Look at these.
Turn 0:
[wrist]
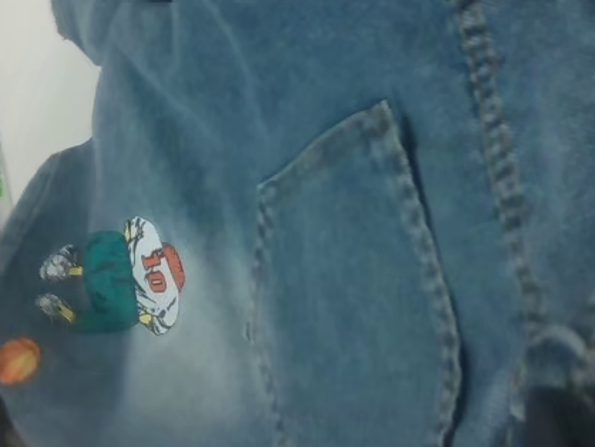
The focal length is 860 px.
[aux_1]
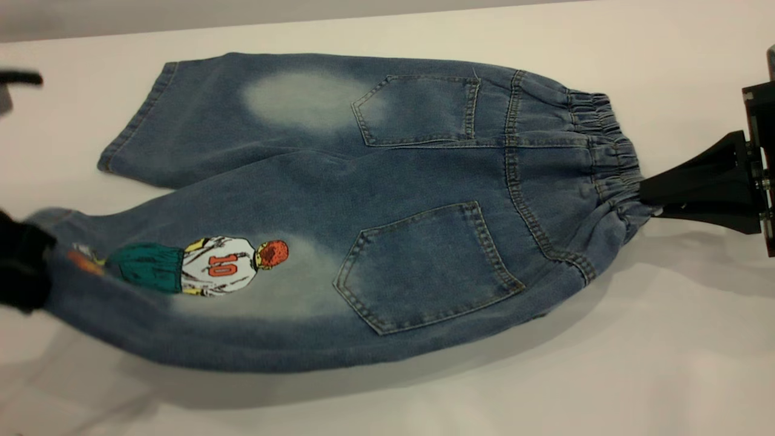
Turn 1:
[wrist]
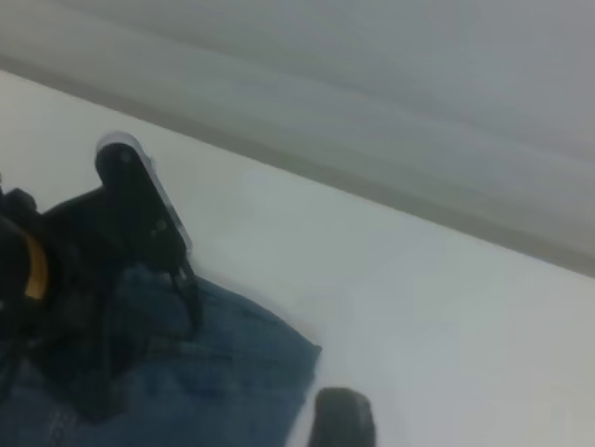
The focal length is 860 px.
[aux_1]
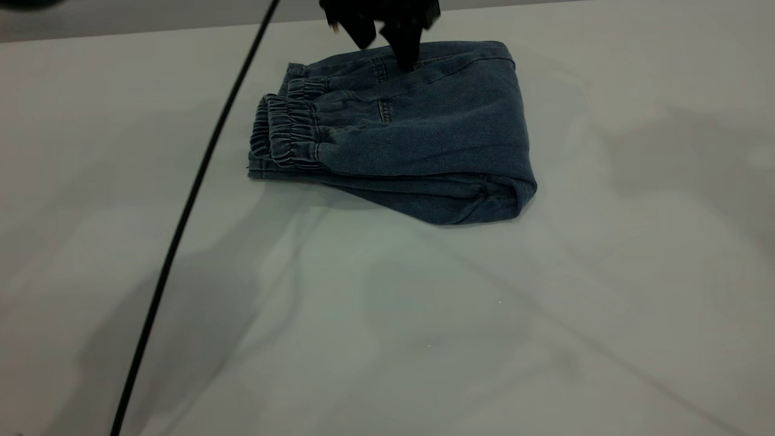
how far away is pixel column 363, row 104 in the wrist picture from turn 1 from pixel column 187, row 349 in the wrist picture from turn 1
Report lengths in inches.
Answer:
10.0
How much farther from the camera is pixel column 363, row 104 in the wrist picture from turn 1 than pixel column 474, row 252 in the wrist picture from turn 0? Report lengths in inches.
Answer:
19.7
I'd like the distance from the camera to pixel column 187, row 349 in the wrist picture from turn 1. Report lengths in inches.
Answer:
24.1
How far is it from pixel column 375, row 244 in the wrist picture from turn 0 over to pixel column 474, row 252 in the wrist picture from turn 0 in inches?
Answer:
1.8
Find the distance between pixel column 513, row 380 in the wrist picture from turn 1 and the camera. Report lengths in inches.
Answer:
25.3
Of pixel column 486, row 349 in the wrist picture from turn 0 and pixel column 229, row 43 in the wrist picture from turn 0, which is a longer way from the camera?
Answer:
pixel column 229, row 43 in the wrist picture from turn 0
